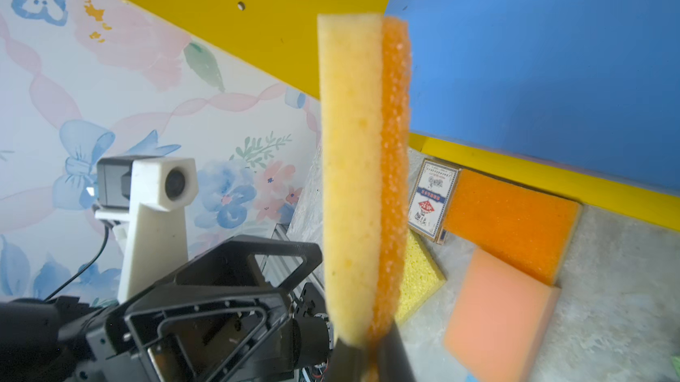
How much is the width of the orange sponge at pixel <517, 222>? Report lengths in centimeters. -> In reality, the orange sponge at pixel <517, 222> is 6.8 centimeters wide.
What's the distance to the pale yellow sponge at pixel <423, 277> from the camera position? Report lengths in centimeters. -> The z-distance from the camera to the pale yellow sponge at pixel <423, 277> is 32.4 centimeters.
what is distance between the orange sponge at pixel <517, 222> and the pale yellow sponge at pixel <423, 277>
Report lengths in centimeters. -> The pale yellow sponge at pixel <423, 277> lies at a distance from the orange sponge at pixel <517, 222> of about 12.6 centimeters.
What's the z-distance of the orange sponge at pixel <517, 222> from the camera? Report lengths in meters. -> The orange sponge at pixel <517, 222> appears at a camera distance of 0.261 meters.
